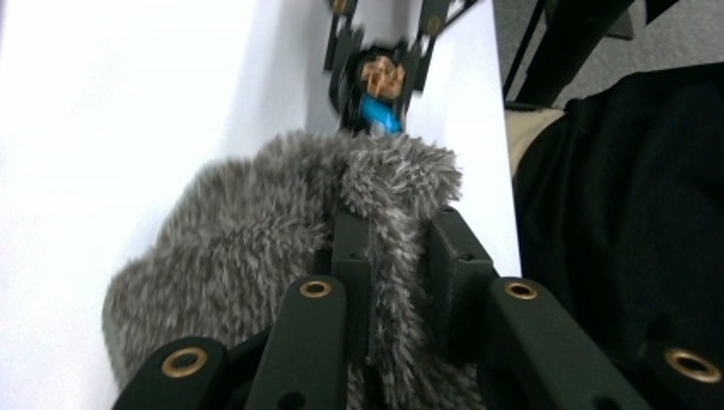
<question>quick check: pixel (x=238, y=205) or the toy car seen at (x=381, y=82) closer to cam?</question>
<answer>Pixel (x=238, y=205)</answer>
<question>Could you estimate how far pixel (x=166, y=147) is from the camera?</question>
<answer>19.2 centimeters</answer>
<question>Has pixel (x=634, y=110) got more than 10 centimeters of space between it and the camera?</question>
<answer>Yes</answer>
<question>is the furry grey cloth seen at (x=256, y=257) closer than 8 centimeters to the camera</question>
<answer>No</answer>
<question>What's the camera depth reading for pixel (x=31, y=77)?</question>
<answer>19.4 centimeters</answer>
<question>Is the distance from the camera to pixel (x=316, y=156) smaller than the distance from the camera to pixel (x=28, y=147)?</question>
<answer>Yes</answer>
